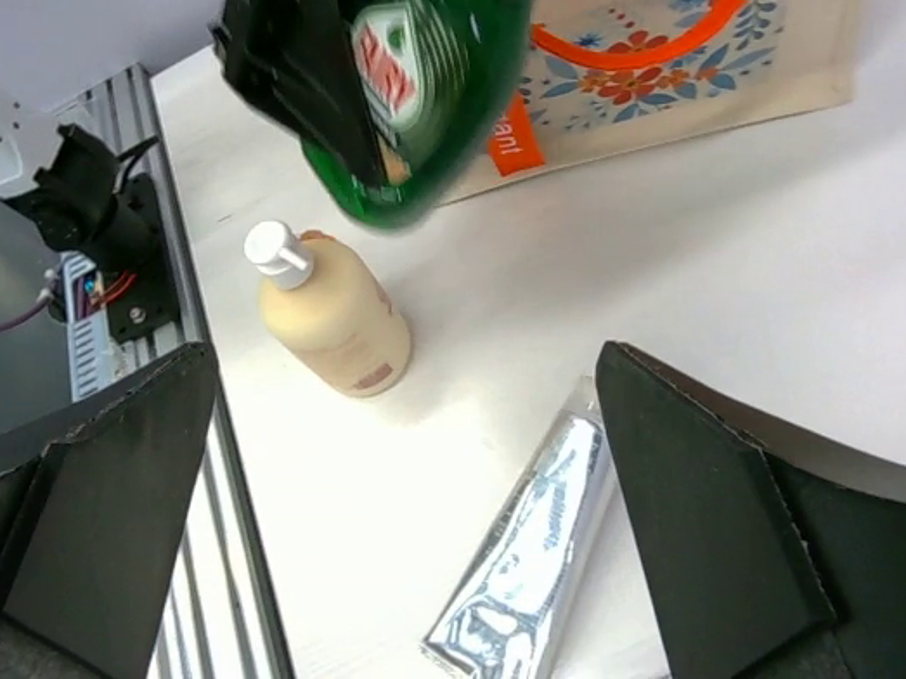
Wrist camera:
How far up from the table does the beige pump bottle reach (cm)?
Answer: Approximately 17 cm
